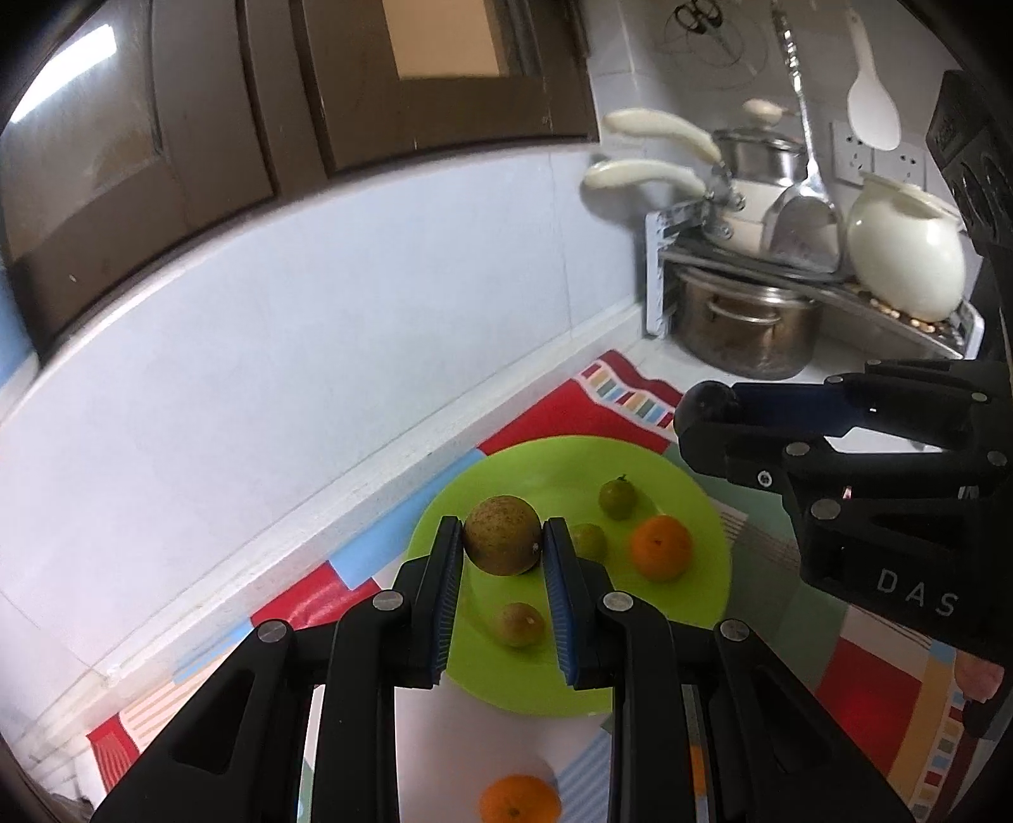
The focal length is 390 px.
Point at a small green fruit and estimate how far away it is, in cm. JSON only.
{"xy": [618, 498], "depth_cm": 25.9}
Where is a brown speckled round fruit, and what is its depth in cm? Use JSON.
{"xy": [503, 534], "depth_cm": 10.7}
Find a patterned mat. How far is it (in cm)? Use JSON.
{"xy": [606, 406], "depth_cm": 36.9}
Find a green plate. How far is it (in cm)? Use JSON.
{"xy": [570, 462], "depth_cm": 30.8}
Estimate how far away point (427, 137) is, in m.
0.261
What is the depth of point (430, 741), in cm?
17.0
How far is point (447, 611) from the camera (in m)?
0.085
